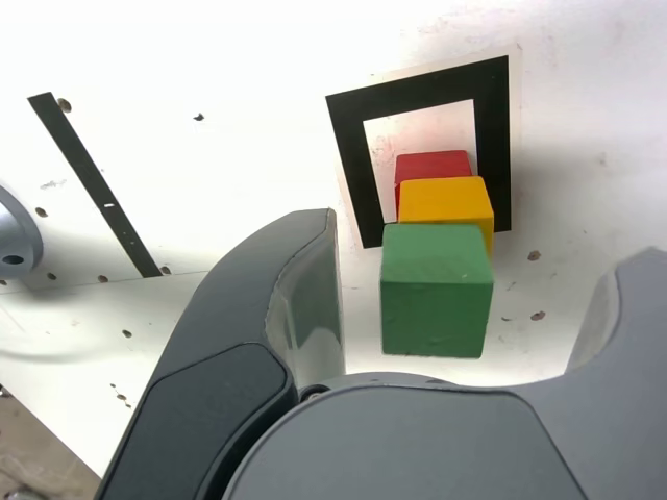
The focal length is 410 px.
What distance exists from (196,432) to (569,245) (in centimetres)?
26.6

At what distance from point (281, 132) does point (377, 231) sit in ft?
0.30

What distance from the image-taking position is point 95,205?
30.1 cm

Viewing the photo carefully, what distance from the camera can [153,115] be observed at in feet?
0.83

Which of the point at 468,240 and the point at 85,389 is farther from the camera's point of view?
the point at 85,389

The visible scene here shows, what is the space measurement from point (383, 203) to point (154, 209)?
0.541 feet

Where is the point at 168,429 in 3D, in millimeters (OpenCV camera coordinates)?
(-25, 28, 63)

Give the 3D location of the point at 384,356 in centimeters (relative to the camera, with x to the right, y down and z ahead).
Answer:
(4.6, 9.1, 34.9)

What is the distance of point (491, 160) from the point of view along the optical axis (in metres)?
0.24

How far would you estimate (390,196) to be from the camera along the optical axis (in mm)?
260

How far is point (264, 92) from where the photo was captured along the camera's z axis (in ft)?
0.77

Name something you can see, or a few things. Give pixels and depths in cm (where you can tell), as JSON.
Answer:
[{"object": "green cube", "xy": [436, 288]}, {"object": "yellow cube", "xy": [444, 198], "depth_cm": 18.8}, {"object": "red cube", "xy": [431, 167], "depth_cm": 22.2}, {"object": "straight black tape strip", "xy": [94, 183], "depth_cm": 29.0}]

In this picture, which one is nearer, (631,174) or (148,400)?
(148,400)

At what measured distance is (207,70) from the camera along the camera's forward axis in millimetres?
232

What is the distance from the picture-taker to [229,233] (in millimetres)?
297

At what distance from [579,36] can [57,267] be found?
1.323ft

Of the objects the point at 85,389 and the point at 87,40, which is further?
the point at 85,389

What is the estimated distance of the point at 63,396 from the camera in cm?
47.4
